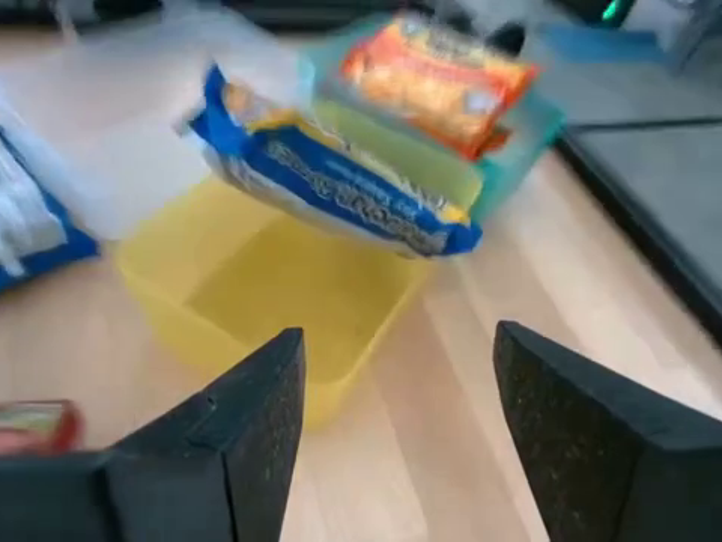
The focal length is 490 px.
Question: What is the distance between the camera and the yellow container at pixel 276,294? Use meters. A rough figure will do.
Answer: 0.30

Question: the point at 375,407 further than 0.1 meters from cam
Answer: yes

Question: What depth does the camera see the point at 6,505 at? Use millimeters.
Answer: 36

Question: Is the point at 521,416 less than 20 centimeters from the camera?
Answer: yes

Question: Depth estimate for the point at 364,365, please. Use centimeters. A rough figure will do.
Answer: 28

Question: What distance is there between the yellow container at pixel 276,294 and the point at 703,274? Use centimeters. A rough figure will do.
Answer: 31

